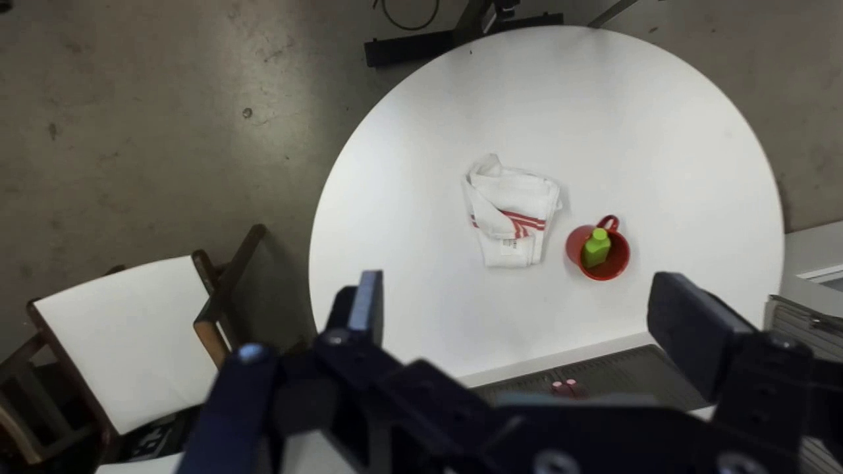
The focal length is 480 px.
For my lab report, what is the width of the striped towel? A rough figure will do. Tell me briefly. The striped towel measures 16 cm across.
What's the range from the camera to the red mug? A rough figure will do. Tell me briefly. The depth of the red mug is 87 cm.
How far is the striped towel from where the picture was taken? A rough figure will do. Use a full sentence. The range from the camera to the striped towel is 84 cm.
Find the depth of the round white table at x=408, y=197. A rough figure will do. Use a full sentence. Seen from the camera, the round white table lies at a depth of 88 cm.
